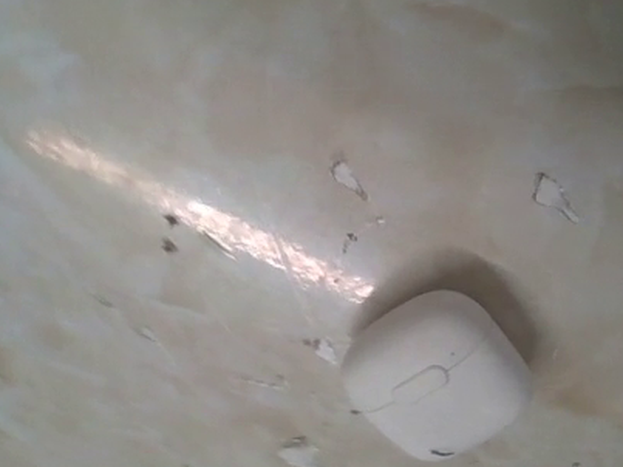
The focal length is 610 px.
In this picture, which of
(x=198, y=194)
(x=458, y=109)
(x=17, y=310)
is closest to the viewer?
(x=458, y=109)

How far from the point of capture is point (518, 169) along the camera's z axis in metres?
0.15

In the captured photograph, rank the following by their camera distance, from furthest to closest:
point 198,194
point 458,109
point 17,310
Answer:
1. point 17,310
2. point 198,194
3. point 458,109

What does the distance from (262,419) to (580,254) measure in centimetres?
11.0

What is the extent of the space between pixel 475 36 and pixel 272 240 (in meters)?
0.07

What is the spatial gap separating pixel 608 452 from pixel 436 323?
78 millimetres

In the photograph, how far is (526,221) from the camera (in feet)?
0.51

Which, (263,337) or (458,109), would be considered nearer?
(458,109)

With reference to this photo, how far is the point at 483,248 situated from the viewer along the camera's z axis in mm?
159

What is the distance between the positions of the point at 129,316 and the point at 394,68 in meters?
0.11

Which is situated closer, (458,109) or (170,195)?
(458,109)

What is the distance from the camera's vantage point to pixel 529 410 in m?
0.18

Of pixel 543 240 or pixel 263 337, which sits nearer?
pixel 543 240

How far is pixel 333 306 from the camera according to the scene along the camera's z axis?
0.17m

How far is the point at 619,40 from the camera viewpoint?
0.442ft

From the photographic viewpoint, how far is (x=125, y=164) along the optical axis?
0.17 metres

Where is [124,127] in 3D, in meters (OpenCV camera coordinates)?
(-0.049, -0.028, 0.165)

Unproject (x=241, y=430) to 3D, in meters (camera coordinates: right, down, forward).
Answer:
(-0.023, 0.065, 0.199)

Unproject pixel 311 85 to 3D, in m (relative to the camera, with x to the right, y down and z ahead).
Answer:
(0.000, -0.036, 0.152)

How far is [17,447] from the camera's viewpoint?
22.0 cm

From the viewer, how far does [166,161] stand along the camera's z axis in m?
0.17

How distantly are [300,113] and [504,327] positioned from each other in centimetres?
8.1

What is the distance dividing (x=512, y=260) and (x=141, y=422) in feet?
0.43
